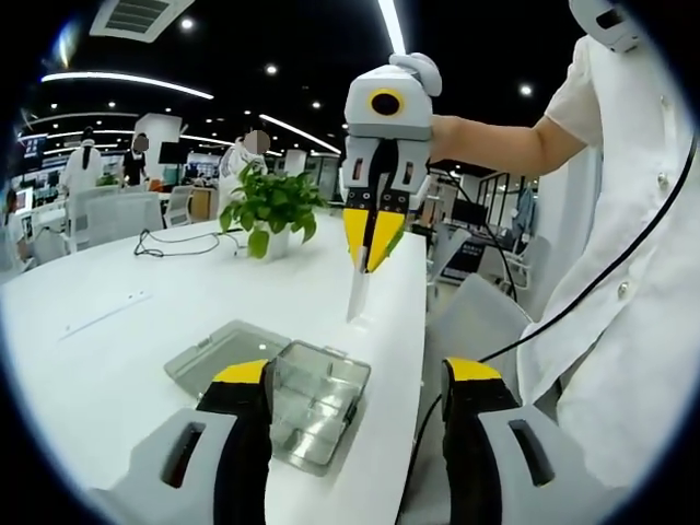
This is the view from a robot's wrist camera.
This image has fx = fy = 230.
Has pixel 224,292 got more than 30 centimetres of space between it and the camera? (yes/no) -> Yes
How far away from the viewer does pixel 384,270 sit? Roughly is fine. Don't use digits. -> Eighty-two centimetres
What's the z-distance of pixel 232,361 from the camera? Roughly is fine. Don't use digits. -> Twenty-six centimetres
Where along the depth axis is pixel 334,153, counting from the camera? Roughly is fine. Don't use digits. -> Five hundred fourteen centimetres
